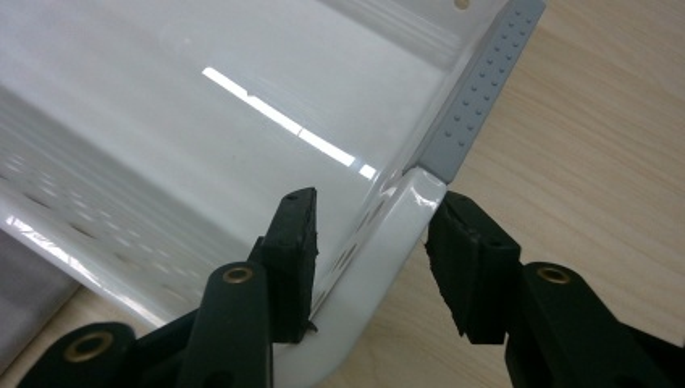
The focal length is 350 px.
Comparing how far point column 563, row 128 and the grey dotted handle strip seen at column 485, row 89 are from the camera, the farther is point column 563, row 128.
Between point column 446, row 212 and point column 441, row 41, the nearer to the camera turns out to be point column 446, row 212.
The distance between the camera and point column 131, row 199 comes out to 16.4 cm.
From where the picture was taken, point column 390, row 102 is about 19.5 cm away.
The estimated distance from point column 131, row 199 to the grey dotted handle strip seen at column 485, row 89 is 15.7 cm.
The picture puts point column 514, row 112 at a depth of 20.2 cm.
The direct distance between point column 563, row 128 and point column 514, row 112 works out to 3.0 cm.
